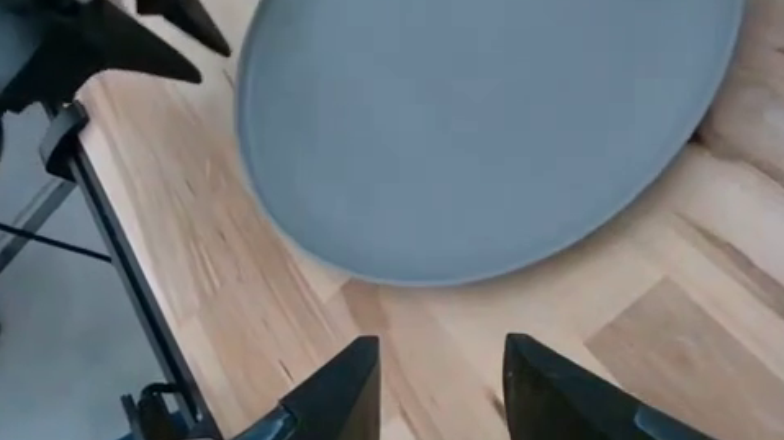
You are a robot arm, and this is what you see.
### Relative to the gripper's current aim, how far over and up or down is the grey plate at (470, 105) in millimetres?
Right: 24 millimetres, then up: 38 millimetres

### Suppose you drive the end effector forward by 100 millimetres. Would you still come up short of the grey plate? Return a boolean.
True

